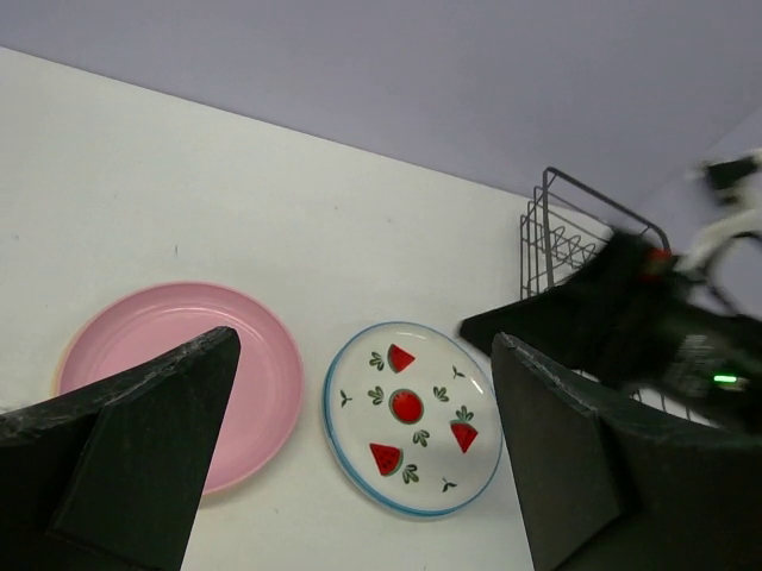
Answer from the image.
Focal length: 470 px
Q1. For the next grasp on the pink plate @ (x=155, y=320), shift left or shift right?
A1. Left!

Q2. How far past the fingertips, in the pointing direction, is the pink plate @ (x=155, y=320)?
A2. 6.8 inches more.

